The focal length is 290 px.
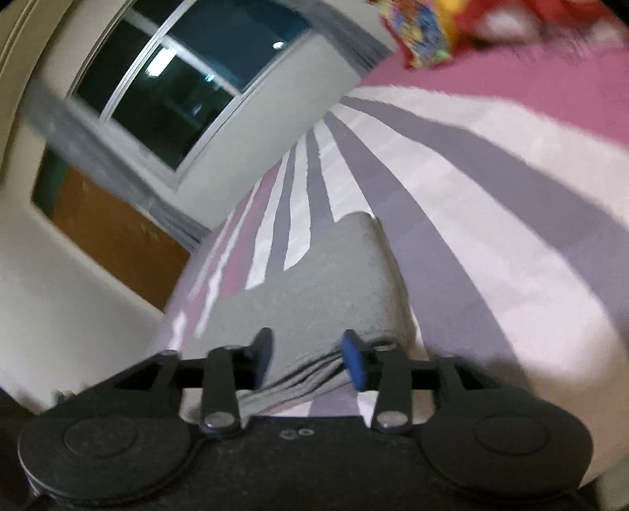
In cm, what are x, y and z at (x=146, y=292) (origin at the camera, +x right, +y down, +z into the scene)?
(-167.5, 25.6, 266.4)

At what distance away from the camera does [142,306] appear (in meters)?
2.719

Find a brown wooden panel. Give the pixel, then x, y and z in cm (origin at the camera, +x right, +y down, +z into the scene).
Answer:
[114, 235], at (-184.6, -30.2, 232.3)

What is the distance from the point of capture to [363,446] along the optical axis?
50 mm

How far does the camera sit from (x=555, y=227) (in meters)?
0.138

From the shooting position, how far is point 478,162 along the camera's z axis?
0.233 m

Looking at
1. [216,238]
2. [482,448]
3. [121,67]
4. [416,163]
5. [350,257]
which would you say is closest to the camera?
[482,448]

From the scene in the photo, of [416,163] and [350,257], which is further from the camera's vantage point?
[416,163]

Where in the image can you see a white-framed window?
(188, 82)

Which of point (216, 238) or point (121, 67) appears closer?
point (216, 238)

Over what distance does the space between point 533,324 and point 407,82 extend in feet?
2.165

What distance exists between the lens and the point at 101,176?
187.6 centimetres

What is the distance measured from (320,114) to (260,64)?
0.610 m

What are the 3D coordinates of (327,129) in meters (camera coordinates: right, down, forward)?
(0.057, -0.456, 0.897)

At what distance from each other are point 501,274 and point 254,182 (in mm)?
2193

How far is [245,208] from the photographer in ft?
3.843

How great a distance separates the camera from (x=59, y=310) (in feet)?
6.272

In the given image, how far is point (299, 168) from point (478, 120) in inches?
23.76

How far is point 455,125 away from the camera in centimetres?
30.2
